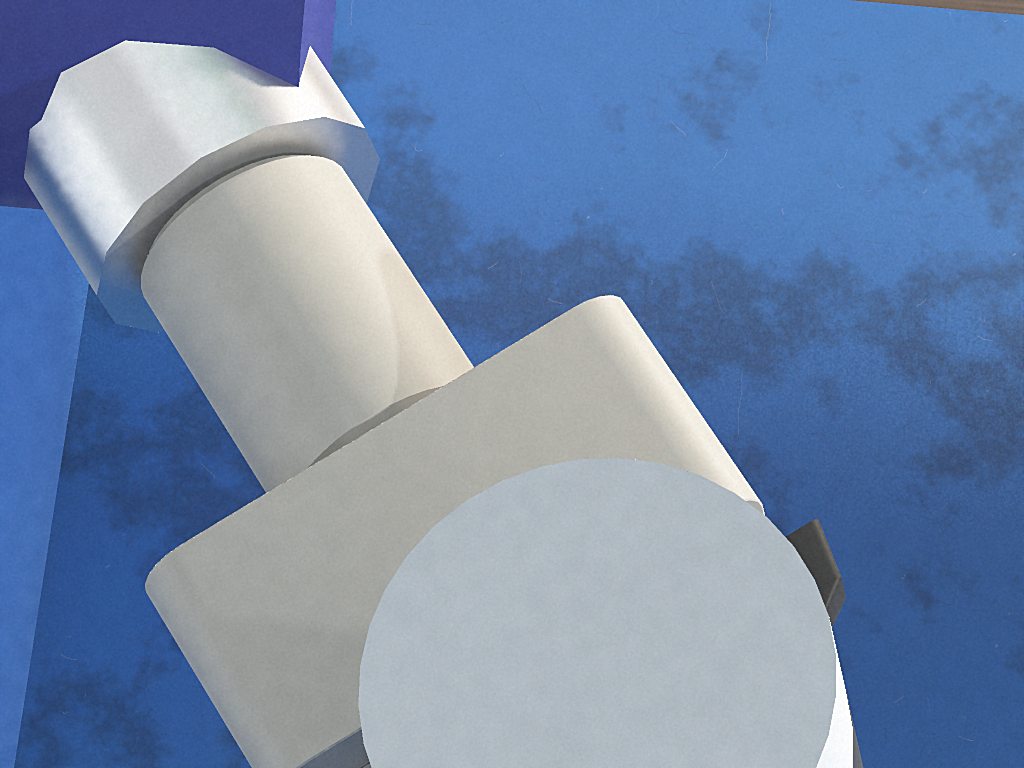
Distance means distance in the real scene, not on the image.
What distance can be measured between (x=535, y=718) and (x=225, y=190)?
0.772 feet

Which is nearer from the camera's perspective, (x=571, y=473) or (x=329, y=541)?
(x=571, y=473)

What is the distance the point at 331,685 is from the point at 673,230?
1.16 metres

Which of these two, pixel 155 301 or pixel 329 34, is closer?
pixel 155 301

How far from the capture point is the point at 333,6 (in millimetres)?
1083

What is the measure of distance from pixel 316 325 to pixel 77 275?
1057mm

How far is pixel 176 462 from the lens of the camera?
201.6 cm

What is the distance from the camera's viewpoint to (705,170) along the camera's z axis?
2.09 meters

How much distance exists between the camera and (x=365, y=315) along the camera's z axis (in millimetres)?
972

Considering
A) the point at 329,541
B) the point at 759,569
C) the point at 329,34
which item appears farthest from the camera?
the point at 329,34

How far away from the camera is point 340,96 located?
39.81 inches

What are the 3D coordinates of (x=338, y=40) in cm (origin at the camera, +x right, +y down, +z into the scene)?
(-8.5, -16.8, 212.1)

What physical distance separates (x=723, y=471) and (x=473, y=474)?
55 mm

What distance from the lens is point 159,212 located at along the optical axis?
99.0 centimetres

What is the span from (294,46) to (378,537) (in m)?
0.12

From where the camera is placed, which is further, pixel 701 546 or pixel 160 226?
pixel 160 226

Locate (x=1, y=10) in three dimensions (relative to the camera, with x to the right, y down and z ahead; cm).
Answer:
(-11.7, -8.6, 99.6)

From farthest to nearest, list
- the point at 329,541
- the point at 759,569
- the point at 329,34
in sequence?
the point at 329,34 → the point at 329,541 → the point at 759,569

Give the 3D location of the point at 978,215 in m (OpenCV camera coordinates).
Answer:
(0.224, -0.081, 2.081)

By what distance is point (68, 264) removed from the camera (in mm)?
1980

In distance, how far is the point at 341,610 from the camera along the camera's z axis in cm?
94.1

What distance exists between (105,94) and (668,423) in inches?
6.09

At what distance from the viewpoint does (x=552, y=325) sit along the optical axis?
3.153ft
